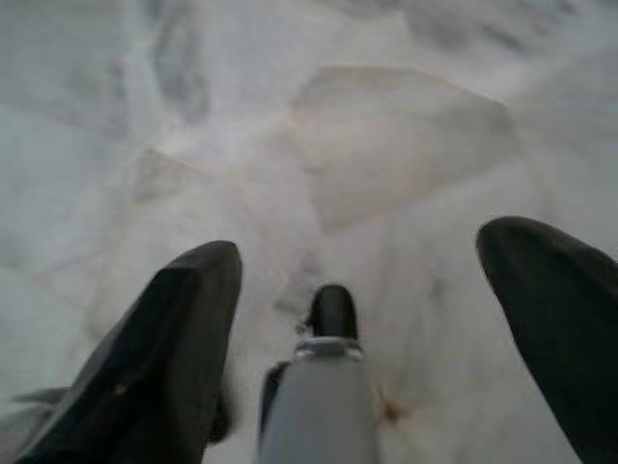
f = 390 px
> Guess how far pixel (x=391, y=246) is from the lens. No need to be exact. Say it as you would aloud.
Twenty-five inches.
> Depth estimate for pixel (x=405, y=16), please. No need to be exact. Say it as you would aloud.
Twenty-four inches.
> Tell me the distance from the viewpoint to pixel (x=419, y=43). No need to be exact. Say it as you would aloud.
Twenty-four inches.
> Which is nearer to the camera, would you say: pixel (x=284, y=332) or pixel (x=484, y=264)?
Pixel (x=484, y=264).
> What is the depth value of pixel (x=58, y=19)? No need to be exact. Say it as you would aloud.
Thirty-one inches.
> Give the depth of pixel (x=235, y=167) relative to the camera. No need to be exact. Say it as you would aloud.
Twenty-five inches.
